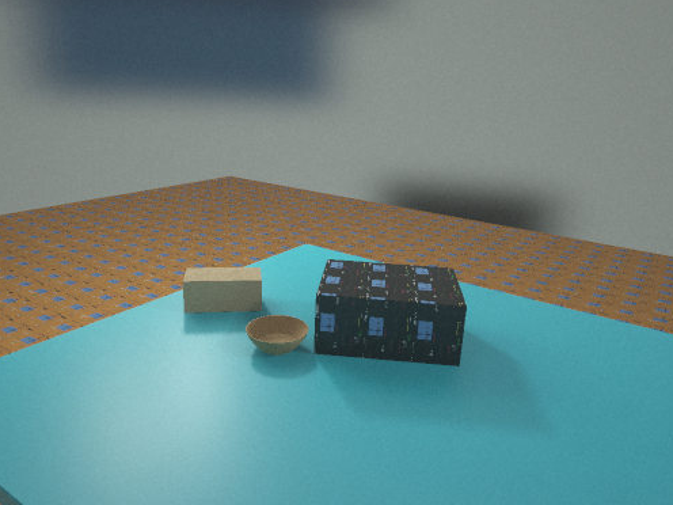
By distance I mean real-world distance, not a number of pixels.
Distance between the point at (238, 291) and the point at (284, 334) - 16 centimeters
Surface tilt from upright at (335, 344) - 0°
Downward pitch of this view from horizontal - 18°
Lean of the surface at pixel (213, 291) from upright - 0°
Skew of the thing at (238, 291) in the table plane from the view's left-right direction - 9°
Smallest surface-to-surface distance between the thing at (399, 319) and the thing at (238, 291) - 13 centimeters
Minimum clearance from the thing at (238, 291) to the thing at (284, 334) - 10 centimeters
